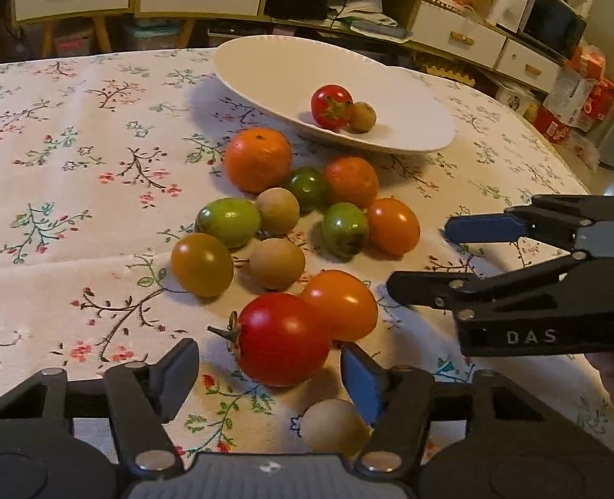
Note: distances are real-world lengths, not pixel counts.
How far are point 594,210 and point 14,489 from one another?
0.870ft

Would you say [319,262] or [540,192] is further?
[540,192]

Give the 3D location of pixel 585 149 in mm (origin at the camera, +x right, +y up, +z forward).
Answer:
(1539, 549, 1630)

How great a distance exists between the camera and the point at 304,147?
29.0 cm

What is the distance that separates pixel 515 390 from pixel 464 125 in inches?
15.81

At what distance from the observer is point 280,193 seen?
0.705ft

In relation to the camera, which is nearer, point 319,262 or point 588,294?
point 588,294

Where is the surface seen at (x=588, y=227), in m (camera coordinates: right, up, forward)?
(0.149, 0.013, 0.161)

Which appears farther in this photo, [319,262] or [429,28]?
[429,28]

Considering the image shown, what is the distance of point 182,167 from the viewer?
0.792ft

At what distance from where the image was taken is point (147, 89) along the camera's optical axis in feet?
0.98

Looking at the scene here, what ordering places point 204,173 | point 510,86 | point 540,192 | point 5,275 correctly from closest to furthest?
point 5,275 → point 204,173 → point 540,192 → point 510,86

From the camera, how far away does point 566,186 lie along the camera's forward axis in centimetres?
39.6

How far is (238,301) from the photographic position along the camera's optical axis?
0.19 metres

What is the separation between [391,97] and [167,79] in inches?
8.53

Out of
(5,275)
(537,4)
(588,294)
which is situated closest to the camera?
(588,294)

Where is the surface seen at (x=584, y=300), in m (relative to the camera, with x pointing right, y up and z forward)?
(0.107, -0.018, 0.117)

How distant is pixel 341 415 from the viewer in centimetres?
14.0

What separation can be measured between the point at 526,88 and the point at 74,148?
76.40 inches

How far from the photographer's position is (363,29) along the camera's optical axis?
112.0cm

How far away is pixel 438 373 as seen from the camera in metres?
0.18

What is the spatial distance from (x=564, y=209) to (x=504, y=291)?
0.10 meters

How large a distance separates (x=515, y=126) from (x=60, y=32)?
1.23m
